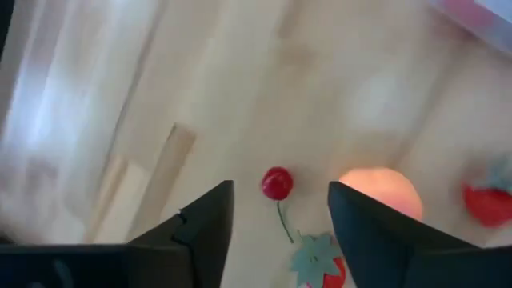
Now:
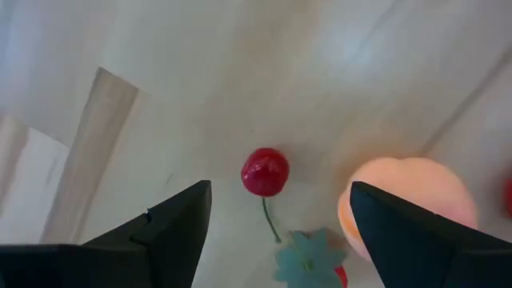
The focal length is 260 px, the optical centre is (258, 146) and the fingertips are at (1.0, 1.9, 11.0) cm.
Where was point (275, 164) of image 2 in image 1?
[282, 175]
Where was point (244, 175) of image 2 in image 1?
[263, 186]
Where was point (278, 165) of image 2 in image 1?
[285, 176]
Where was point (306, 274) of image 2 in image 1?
[312, 265]
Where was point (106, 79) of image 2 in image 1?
[179, 129]
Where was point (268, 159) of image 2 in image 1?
[278, 172]
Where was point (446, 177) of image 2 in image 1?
[401, 181]
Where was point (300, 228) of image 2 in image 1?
[308, 232]
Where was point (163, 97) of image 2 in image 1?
[213, 136]
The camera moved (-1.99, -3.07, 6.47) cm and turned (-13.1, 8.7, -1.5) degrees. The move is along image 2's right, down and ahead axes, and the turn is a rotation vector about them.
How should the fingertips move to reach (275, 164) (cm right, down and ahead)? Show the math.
Same point in image 1: (282, 175)
Lens distortion: small
Without the rotation = (282, 175) rotated by (13.1, -8.7, 1.5) degrees = (242, 115)
Parallax in y = 115 − 164 = -49 px
Pixels from centre = 115 − 146 = -31 px
Depth = (focal length × move down − pixels from centre × move ahead) ÷ parallax = (260 × (-3.07) − (-31) × 6.47) ÷ (-49) = (-798.2 − (-200.57)) ÷ (-49) = -597.63 ÷ (-49) = 12.2 cm
Right of the camera = (x − centre x) × depth ÷ focal length = (275 − 258) × 12.2 ÷ 260 = 0.8 cm
Down from the camera = (y − centre y) × depth ÷ focal length = (164 − 146) × 12.2 ÷ 260 = 0.8 cm
Offset = (right, down, depth) − fingertips = (0.8, 0.8, 12.2) − (1.0, 1.9, 11.0) = (-0.2, -1.1, 1.2) cm
Between the fingers? no
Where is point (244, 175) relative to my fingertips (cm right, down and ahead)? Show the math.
Same point in image 1: (263, 186)
Lens distortion: small
Without the rotation = (263, 186) rotated by (13.1, -8.7, 1.5) degrees = (223, 126)
Parallax in y = 126 − 175 = -49 px
Pixels from centre = 126 − 146 = -20 px
Depth = (focal length × move down − pixels from centre × move ahead) ÷ parallax = (260 × (-3.07) − (-20) × 6.47) ÷ (-49) = (-798.2 − (-129.4)) ÷ (-49) = -668.8 ÷ (-49) = 13.6 cm
Right of the camera = (x − centre x) × depth ÷ focal length = (244 − 258) × 13.6 ÷ 260 = -0.7 cm
Down from the camera = (y − centre y) × depth ÷ focal length = (175 − 146) × 13.6 ÷ 260 = 1.5 cm
Offset = (right, down, depth) − fingertips = (-0.7, 1.5, 13.6) − (1.0, 1.9, 11.0) = (-1.7, -0.4, 2.6) cm
Between the fingers? no
